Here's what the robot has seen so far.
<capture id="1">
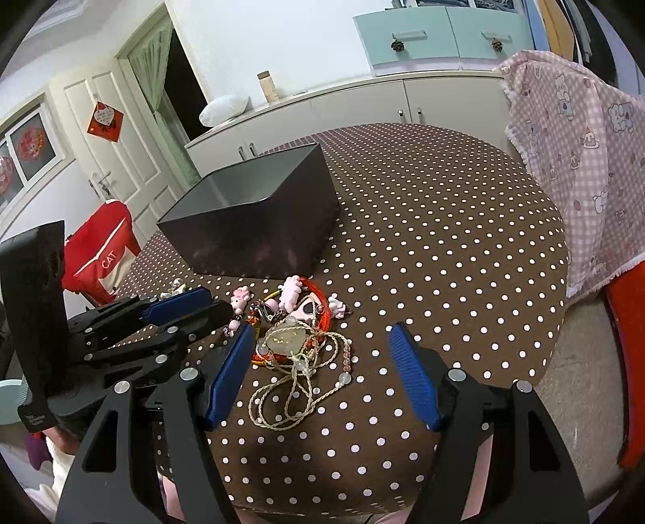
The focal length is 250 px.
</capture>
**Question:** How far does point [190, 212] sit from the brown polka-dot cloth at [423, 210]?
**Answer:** ~0.203 metres

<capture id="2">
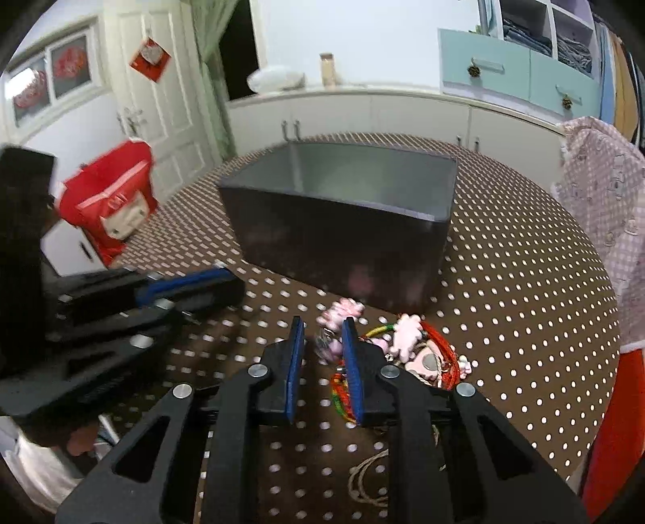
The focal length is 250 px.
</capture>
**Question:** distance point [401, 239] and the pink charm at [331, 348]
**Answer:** ~0.063 metres

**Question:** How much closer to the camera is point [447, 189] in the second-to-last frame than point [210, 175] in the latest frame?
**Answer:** 0.151 metres

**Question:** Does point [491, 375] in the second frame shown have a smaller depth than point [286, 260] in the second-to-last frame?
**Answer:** yes

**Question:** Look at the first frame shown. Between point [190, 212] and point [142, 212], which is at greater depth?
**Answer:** point [142, 212]

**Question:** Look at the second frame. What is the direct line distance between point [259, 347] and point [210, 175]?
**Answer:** ~0.322 metres

